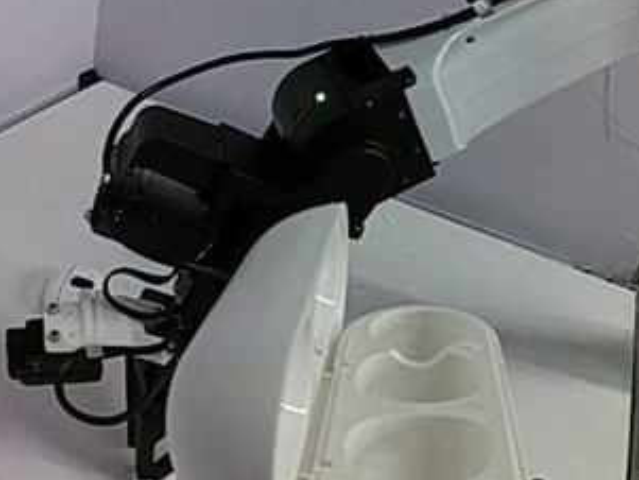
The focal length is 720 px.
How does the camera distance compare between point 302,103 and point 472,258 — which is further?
point 472,258

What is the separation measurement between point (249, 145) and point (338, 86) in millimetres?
58

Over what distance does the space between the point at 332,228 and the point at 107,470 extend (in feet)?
1.347

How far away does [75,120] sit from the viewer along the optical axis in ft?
2.655

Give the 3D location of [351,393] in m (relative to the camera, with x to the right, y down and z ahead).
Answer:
(0.003, 0.018, 0.083)

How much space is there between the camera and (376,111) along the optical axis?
1.106 feet

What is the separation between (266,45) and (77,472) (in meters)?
0.550

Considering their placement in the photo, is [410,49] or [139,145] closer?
[139,145]

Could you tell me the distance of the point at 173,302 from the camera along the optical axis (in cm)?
40.7

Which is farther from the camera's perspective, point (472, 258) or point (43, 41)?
point (43, 41)

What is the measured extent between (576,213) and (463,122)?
48.7cm

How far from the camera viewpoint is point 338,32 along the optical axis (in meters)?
0.790

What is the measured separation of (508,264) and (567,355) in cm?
14.0

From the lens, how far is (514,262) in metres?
0.753

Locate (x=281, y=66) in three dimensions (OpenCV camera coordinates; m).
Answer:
(-0.047, -0.202, 0.833)

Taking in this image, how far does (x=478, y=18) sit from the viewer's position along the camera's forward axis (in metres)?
0.354

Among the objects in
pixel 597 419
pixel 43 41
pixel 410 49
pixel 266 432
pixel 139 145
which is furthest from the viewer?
pixel 43 41

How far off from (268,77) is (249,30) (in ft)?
0.198

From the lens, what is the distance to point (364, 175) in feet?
1.122

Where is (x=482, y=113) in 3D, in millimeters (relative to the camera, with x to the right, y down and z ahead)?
(82, -63, 352)

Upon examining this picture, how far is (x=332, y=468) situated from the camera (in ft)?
0.240

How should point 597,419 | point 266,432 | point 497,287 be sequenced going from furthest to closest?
point 497,287, point 597,419, point 266,432

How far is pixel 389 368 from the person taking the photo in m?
0.089
